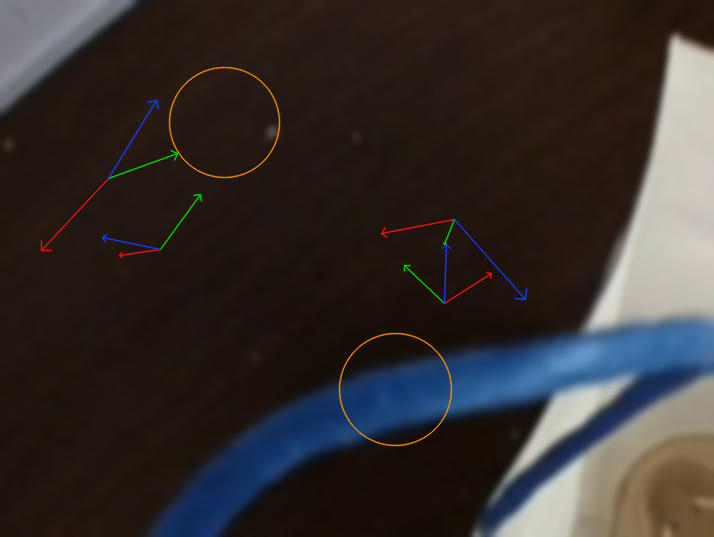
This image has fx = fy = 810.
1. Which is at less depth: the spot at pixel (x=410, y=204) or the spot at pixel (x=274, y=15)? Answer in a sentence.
It's the spot at pixel (x=410, y=204).
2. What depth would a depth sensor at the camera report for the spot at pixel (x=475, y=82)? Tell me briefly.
About 47.7 cm.
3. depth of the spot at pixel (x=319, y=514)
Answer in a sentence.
I'd say 41.9 cm.
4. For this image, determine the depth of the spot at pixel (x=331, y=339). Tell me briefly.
Maybe 44.8 cm.
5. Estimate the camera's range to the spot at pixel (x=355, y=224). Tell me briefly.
46.7 cm from the camera.
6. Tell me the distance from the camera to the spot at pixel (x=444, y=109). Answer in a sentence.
I'd say 47.6 cm.
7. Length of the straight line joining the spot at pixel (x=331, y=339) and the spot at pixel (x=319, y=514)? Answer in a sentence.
The distance is about 9.7 cm.
